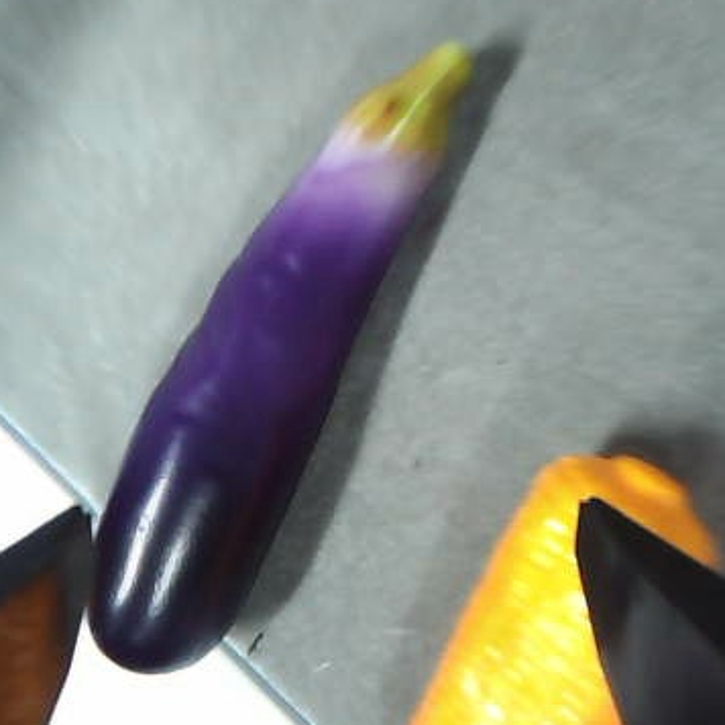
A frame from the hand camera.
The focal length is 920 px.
[request] Which way is the corn cob located at (x=522, y=660), left or right of the gripper jaws?
[reply] right
[request] What's the camera's distance to the eggplant located at (x=259, y=377), in m? Number only.
[reply] 0.250
[request] left shift needed to align gripper with the eggplant located at (x=259, y=377)?
[reply] Yes
[request] Robot, how far forward along the gripper's pointing direction is the corn cob located at (x=522, y=660) from your fingertips, in m? Number only.
[reply] 0.050
